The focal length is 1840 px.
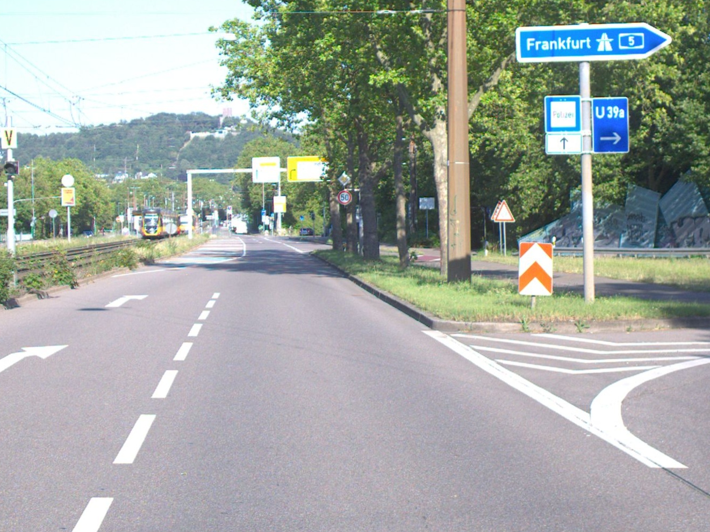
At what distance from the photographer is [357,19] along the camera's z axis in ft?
161

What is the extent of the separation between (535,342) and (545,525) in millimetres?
15097

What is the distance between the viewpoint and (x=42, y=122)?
36.2 metres

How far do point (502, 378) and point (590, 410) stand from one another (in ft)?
10.5

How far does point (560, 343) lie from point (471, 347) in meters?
1.54

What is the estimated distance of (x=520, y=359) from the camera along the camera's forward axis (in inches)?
854

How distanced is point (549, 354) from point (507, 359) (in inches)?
37.3

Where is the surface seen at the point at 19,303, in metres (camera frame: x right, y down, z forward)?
(-5.86, 0.65, 32.01)

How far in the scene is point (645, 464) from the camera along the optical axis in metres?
12.2

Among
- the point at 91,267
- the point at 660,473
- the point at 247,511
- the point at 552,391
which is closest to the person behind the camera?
the point at 247,511

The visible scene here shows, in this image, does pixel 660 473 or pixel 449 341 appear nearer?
pixel 660 473

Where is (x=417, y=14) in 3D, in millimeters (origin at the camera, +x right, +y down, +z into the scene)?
(1660, -6595, 48486)

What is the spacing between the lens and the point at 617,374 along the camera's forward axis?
19.9 meters

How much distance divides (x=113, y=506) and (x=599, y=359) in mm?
12158

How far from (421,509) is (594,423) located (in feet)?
15.9

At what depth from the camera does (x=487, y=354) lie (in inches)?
881

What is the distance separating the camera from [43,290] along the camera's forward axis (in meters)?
36.4

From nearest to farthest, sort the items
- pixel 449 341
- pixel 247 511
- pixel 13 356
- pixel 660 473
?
pixel 247 511 < pixel 660 473 < pixel 13 356 < pixel 449 341

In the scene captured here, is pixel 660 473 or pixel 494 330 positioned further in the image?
pixel 494 330

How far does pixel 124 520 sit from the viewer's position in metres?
9.68

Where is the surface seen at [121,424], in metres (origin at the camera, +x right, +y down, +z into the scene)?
(-1.80, 1.22, 14.22)

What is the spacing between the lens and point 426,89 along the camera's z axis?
4782 cm

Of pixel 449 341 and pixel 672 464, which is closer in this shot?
pixel 672 464
